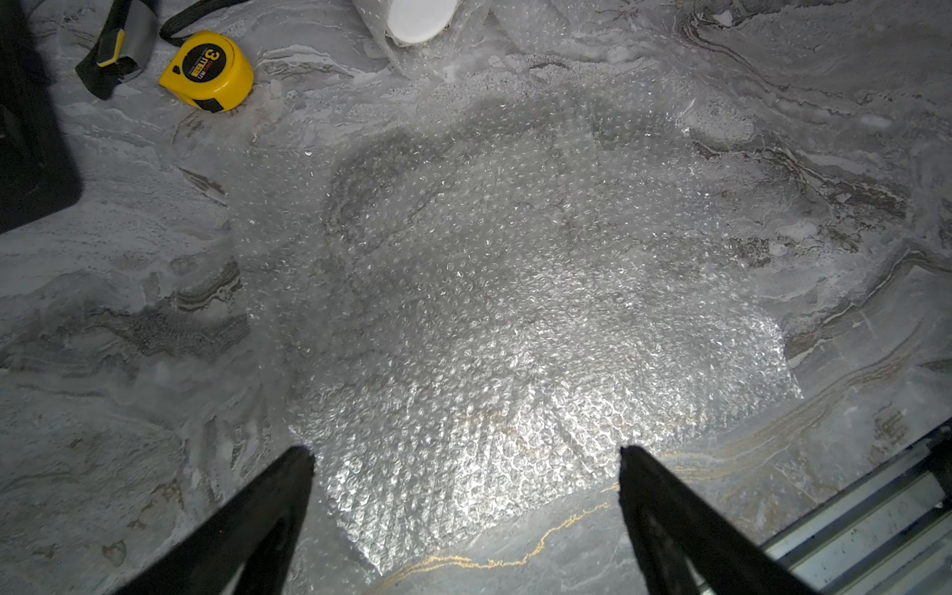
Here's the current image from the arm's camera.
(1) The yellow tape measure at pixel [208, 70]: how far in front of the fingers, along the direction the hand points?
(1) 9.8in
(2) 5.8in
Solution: (1) 9.8in
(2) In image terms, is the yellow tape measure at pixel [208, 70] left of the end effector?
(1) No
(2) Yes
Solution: (2) Yes
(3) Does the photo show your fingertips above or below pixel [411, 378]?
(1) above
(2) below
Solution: (2) below
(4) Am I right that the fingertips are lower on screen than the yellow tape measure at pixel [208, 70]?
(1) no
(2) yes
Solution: (2) yes
